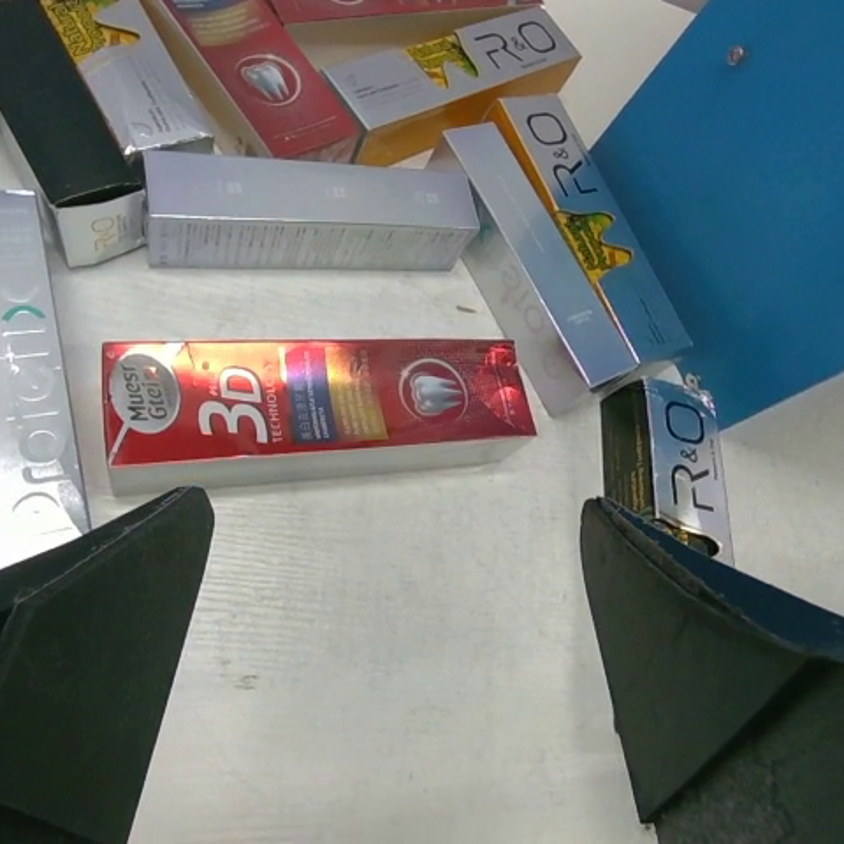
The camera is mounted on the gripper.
Which way must the silver toothpaste box @ (11, 438) move to reach the red-and-silver box @ (222, 412), left or right?
A) left B) right
B
In camera-relative terms, what left/right, up/down and forward/back movement carries the red-and-silver box @ (222, 412) to the position of the red box @ (269, 104)?
A) right by 0.005 m, then down by 0.162 m, then forward by 0.067 m B) right by 0.005 m, then up by 0.162 m, then forward by 0.067 m
B
If the red box @ (269, 104) were slid to the silver toothpaste box @ (11, 438), which way would it move in the image, down or up?
A) up B) down
B
